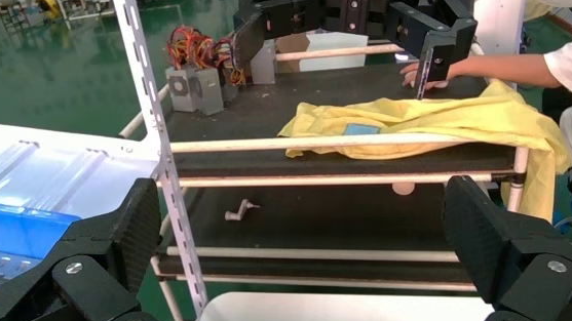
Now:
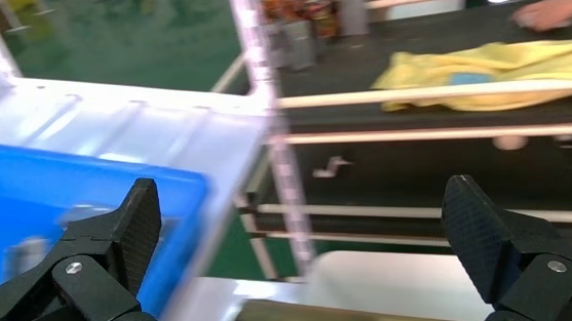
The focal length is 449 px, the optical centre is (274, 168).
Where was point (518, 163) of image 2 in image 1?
[407, 207]
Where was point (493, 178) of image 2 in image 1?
[388, 221]
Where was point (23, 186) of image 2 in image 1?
out of view
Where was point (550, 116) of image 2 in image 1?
[428, 165]
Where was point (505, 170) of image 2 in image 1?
[398, 214]
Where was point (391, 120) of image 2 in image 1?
[293, 166]
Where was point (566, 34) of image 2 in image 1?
[442, 94]
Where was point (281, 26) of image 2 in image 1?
[192, 72]
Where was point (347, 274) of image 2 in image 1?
[236, 314]
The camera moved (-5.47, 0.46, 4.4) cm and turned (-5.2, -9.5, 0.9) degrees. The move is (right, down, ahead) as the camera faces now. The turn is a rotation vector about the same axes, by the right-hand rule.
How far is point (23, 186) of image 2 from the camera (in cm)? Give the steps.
Match in image 1: out of view, so can't triangulate
Depth by eye ≈ 52.8 cm
